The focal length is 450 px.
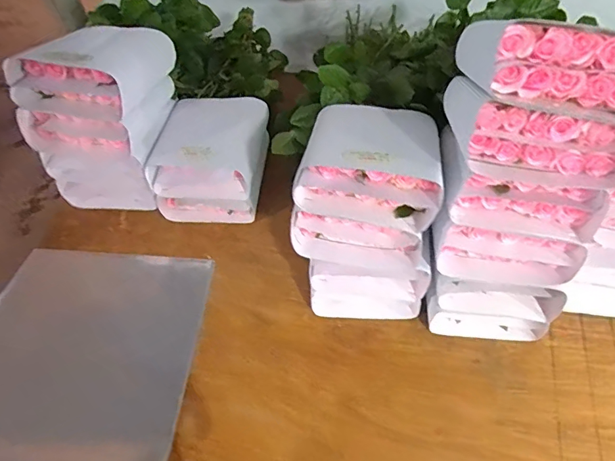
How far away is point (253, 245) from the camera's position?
82.5 cm

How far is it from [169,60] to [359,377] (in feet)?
2.04

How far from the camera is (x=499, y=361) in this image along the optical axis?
0.72m

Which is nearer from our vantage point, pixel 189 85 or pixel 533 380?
pixel 533 380

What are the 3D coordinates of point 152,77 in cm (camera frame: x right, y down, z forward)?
(-25.7, -25.3, 74.8)

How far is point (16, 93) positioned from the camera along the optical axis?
2.138 feet

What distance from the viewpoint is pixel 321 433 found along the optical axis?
26.85 inches

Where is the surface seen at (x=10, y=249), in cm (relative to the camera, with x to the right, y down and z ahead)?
(-101.2, 6.6, 154.0)

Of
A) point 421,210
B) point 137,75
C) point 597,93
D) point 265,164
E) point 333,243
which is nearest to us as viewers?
point 597,93

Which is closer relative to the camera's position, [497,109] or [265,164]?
[497,109]

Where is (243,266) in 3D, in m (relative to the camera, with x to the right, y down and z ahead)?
(-0.116, 0.065, 0.816)

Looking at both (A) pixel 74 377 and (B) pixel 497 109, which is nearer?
(B) pixel 497 109

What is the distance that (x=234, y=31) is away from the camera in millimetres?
1001

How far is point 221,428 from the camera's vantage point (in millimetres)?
707

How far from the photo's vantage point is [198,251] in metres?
0.83

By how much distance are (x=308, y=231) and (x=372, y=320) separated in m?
0.21

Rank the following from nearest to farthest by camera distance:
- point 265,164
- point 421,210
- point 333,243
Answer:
point 421,210, point 333,243, point 265,164

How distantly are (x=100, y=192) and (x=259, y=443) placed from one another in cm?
51.9

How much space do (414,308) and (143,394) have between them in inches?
18.50

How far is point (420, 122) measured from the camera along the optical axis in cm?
69.7

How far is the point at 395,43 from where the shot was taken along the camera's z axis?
2.920 ft

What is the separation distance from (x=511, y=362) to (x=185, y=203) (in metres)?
0.61

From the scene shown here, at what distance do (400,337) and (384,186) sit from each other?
285 mm
